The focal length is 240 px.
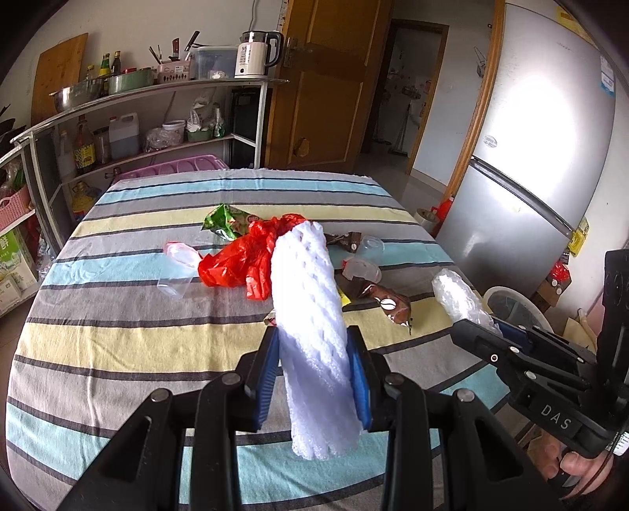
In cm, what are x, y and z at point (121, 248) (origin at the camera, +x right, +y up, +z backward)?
(-23.8, 2.7, -23.5)

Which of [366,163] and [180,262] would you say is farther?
[366,163]

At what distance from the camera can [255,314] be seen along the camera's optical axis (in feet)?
0.680

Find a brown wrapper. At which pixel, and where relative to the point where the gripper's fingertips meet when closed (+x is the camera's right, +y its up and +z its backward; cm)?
[387, 300], offset (7.2, 0.6, -9.0)

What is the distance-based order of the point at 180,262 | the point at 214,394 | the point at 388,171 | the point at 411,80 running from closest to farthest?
the point at 214,394 → the point at 180,262 → the point at 388,171 → the point at 411,80

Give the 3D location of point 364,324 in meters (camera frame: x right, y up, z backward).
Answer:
(0.050, -0.051, -0.218)

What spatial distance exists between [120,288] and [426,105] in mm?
2870

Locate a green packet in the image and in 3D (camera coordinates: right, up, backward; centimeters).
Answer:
(226, 224), at (-9.0, 4.9, -24.4)

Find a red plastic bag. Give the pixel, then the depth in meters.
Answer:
(239,261), 0.206 meters

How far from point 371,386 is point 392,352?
0.455 ft

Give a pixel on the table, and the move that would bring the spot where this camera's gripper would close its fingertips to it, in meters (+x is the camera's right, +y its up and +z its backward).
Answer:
(118,338), offset (-0.169, -0.025, -0.025)

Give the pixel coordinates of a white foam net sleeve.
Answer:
[310, 314]

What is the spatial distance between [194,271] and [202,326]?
70 mm

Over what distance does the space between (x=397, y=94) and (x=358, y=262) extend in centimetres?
371.6

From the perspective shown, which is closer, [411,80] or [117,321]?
[117,321]

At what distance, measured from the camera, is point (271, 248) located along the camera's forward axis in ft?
0.712

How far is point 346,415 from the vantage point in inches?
3.42

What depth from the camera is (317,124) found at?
1.251 meters

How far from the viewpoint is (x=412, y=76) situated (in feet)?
8.393

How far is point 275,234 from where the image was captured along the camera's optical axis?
22.4 cm

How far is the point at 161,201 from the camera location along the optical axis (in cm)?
32.5

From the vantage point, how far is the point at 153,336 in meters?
0.169
